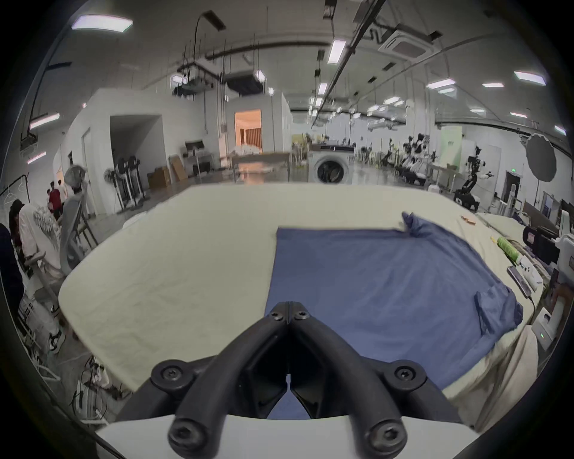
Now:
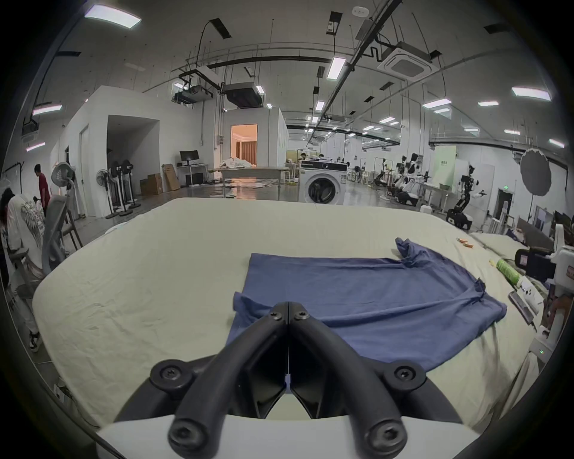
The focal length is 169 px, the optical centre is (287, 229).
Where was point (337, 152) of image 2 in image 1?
[342, 133]
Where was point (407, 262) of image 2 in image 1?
[412, 232]
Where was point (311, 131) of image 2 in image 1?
[315, 113]
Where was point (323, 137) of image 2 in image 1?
[327, 118]
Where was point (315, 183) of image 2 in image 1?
[324, 165]
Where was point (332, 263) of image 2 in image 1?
[347, 233]
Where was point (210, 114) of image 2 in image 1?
[211, 104]
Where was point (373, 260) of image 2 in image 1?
[382, 230]
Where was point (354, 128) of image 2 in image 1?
[358, 108]
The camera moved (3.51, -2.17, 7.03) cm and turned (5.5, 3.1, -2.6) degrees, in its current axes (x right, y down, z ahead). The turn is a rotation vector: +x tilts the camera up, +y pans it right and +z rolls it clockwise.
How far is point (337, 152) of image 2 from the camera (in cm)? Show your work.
Same point in image 1: (342, 133)
Lens distortion: too large to triangulate
Depth ≈ 707.6 cm
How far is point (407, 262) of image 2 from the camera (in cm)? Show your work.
Same point in image 1: (412, 232)
Lens distortion: too large to triangulate
Depth ≈ 40.0 cm
